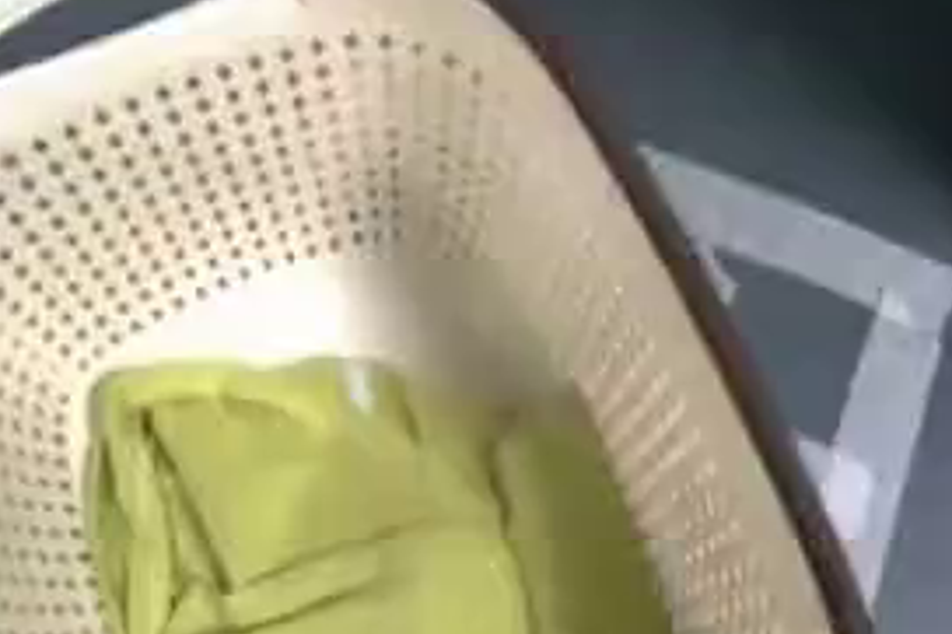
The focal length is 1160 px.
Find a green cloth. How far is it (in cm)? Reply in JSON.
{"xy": [358, 527], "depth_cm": 57.0}
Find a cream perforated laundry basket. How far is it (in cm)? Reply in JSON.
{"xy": [302, 173], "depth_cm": 55.8}
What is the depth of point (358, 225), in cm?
60.2
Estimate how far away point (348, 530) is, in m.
0.57
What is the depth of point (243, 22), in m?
0.46
